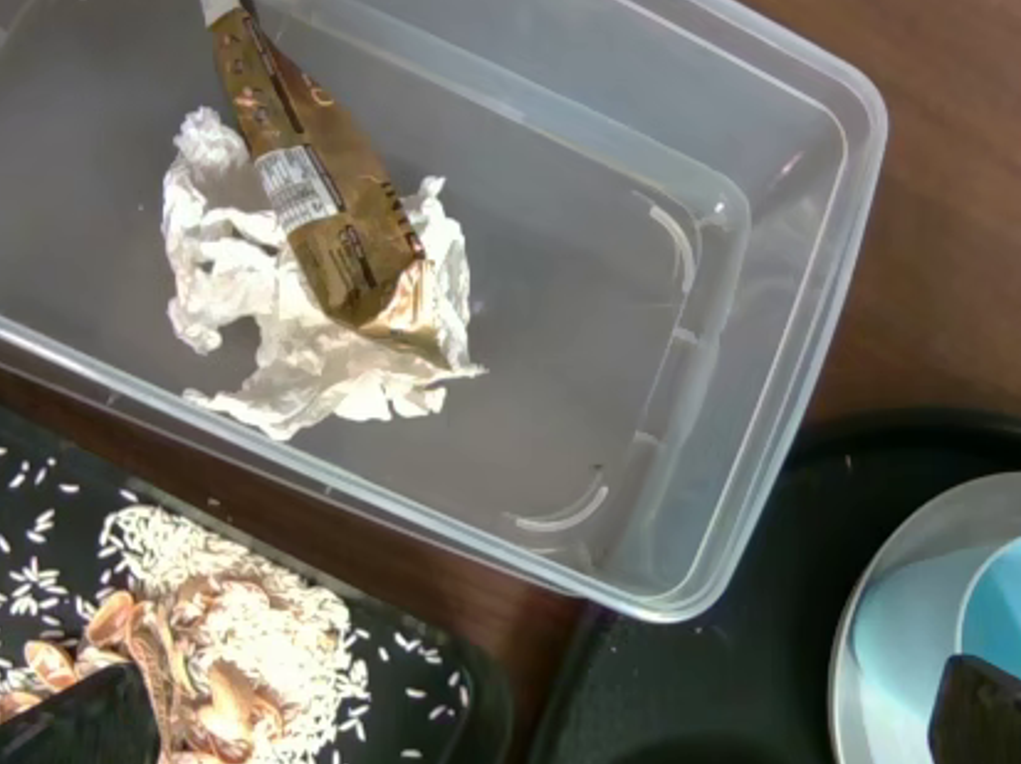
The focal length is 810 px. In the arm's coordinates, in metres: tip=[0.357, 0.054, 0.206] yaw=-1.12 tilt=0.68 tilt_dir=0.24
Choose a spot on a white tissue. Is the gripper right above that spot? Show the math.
White tissue: at (332, 372)
Going straight down, the gripper lands at: (451, 624)
Gap right in the image ≈ -0.044 m
Gap up in the image ≈ 0.082 m
Image right, in the arm's axes = (cos(yaw), sin(yaw)) = (cos(-1.12), sin(-1.12)) = (0.436, -0.900)
Image up, in the arm's axes = (-sin(yaw), cos(yaw)) = (0.900, 0.436)
Move = gap right × image right + gap up × image up = -0.044 × (0.436, -0.900) + 0.082 × (0.900, 0.436) = (0.055, 0.075) m
Target = tip + move = (0.357, 0.054) + (0.055, 0.075) = (0.412, 0.129) m
Length of the move = √(0.055² + 0.075²) = 0.093 m
Lined up (within 0.02 m)? 0.093 ≥ 0.02, so no
